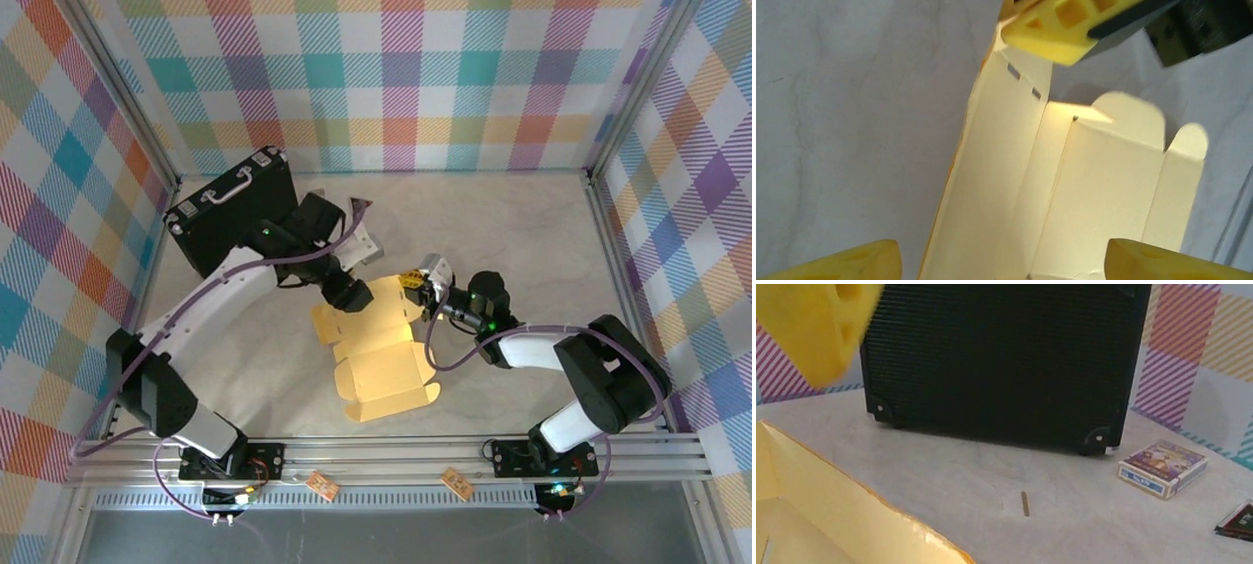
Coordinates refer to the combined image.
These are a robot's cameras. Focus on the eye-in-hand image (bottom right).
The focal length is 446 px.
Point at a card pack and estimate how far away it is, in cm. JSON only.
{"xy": [1163, 468], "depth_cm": 45.4}
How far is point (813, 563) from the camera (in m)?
0.17
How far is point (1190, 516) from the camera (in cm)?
41.6
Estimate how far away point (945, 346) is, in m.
0.46
